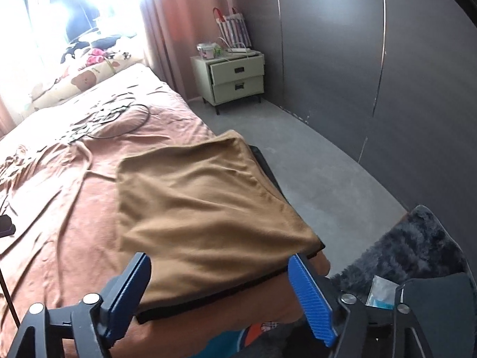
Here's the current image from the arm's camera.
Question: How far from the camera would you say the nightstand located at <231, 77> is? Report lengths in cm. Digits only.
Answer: 146.0

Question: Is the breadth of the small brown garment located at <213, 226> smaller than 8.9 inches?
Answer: no

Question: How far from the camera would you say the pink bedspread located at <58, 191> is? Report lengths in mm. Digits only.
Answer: 555

